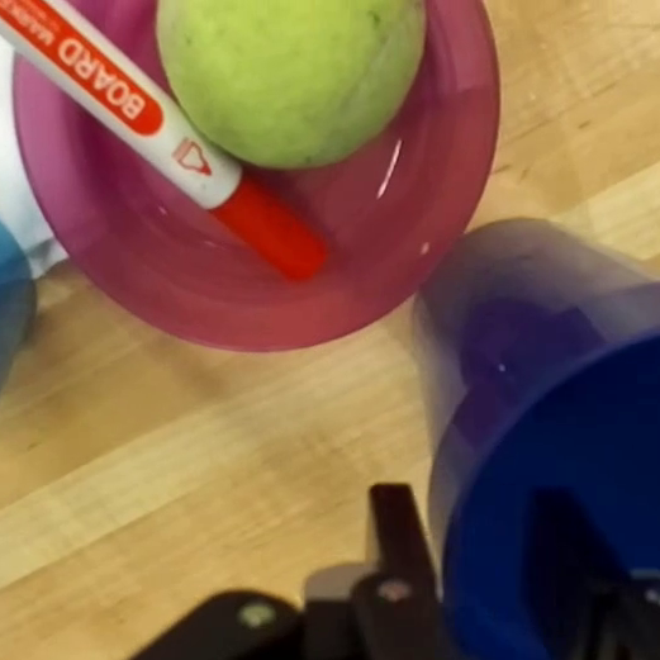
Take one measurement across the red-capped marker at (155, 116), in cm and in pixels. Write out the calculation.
Physical size ≈ 1.6 cm
Endpoints: (129, 147), (171, 98)
Size in the image = sqrt((171 - 129)^2 + (147 - 98)^2) = 65 px
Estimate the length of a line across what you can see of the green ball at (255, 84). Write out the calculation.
Physical size ≈ 5.6 cm
Endpoints: (170, 84), (411, 84)
Size in the image = 411 - 170 = 241 px
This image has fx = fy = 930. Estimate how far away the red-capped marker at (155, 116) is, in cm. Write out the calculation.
Distance from the camera = focal length * physical size / size in the image = 930 * 1.6 / 65 = 22.9 cm
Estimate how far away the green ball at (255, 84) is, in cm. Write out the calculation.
Distance from the camera = focal length * physical size / size in the image = 930 * 5.6 / 241 = 21.6 cm
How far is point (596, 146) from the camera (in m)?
0.27
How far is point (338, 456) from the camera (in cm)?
31.4
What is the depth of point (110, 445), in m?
0.31
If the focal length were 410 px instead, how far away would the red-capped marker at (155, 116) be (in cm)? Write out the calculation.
Distance from the camera = focal length * physical size / size in the image = 410 * 1.6 / 65 = 10.1 cm
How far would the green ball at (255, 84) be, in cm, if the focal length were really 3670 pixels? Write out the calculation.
Distance from the camera = focal length * physical size / size in the image = 3670 * 5.6 / 241 = 85.3 cm
